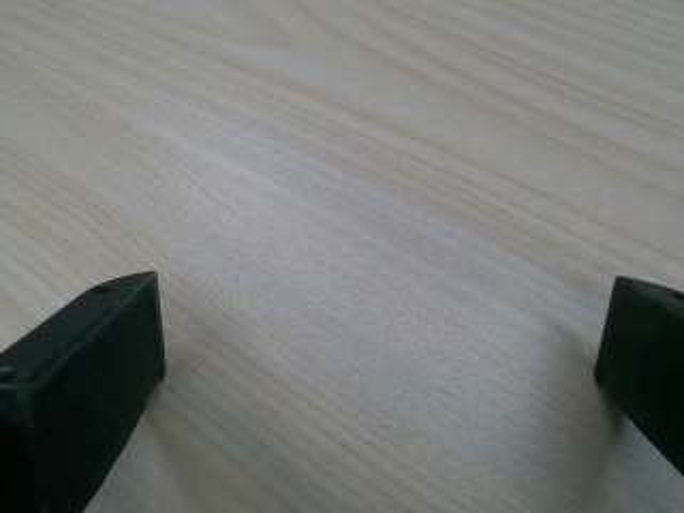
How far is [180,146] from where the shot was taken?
126 millimetres

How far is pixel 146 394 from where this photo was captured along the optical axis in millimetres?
80

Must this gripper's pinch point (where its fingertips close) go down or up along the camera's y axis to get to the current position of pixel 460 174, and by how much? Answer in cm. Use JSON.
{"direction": "up", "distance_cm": 2.8}

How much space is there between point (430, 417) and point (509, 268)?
0.040m

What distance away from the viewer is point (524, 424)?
94mm

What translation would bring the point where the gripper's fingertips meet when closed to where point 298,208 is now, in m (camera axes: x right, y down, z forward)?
(-0.018, -0.019, 0.005)

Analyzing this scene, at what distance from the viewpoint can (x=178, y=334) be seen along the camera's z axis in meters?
0.101

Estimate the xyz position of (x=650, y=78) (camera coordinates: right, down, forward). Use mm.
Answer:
(93, -54, 140)

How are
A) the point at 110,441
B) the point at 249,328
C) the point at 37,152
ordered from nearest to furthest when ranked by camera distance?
the point at 110,441 → the point at 249,328 → the point at 37,152

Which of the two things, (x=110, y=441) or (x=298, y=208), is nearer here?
(x=110, y=441)

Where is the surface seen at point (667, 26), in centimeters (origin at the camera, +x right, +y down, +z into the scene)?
(10.5, -7.4, 15.1)

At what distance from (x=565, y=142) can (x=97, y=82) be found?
136mm

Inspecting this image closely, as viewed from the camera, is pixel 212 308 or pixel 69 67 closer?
pixel 212 308

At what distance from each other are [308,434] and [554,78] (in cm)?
12.3

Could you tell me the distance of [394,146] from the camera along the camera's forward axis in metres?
0.127

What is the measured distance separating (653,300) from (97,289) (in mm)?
88

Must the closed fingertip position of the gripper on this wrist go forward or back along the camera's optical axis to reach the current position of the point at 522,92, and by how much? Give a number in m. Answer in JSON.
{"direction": "forward", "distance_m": 0.024}

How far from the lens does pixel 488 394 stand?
97 millimetres

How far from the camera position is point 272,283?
0.353ft

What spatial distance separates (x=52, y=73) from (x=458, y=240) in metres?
0.129

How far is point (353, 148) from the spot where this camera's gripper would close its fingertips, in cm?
3.8

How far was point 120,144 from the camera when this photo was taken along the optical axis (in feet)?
0.413

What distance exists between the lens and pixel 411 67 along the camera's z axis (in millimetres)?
141

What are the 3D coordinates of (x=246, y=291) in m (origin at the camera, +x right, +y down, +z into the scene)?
(-0.022, 0.008, 0.107)

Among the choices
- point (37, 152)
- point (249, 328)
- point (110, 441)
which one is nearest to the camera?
point (110, 441)

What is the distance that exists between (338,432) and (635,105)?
0.406 feet

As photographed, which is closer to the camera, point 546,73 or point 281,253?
point 281,253
